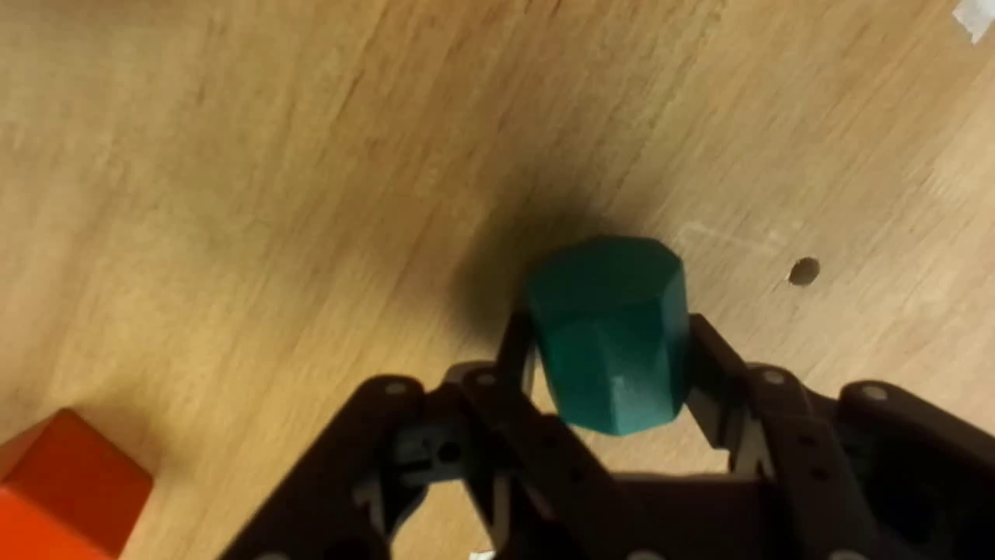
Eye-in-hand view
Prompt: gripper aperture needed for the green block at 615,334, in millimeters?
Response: That'd be about 38 millimetres.

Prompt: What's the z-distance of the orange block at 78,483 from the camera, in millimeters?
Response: 141 millimetres, roughly.

